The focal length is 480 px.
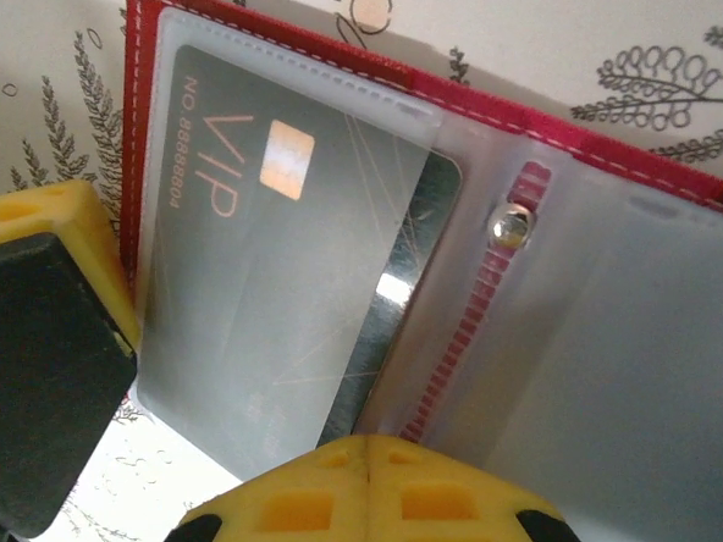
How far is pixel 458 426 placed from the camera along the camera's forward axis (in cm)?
8.7

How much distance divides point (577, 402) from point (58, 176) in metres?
0.134

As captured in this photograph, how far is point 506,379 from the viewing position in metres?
0.080

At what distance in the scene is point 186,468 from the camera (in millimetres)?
136

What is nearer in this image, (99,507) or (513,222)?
(513,222)

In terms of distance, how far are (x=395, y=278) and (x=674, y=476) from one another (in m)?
0.053

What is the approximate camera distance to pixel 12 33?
0.117 m

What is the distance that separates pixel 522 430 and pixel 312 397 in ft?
0.131

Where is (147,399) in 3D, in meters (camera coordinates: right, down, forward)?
(-0.055, 0.033, 0.122)

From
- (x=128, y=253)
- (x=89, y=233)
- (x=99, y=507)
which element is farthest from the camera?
(x=99, y=507)

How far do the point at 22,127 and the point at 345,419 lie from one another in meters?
0.115

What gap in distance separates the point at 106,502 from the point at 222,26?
0.164 metres

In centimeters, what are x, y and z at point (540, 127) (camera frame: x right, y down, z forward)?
(2.5, -2.0, 6.6)

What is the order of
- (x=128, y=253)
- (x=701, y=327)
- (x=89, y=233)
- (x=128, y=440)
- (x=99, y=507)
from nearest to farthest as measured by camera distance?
1. (x=701, y=327)
2. (x=89, y=233)
3. (x=128, y=253)
4. (x=128, y=440)
5. (x=99, y=507)

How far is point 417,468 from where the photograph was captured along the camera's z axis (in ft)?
0.247

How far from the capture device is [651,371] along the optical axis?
0.228 feet

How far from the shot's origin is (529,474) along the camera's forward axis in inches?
3.31

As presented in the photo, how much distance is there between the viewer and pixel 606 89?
0.209ft

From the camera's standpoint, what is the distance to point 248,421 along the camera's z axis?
0.346 ft

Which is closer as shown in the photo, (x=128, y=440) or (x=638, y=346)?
(x=638, y=346)

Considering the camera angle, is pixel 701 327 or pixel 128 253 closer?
pixel 701 327

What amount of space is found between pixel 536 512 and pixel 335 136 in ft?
0.204

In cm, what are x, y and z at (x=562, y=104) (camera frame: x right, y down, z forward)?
(2.8, -2.3, 6.7)
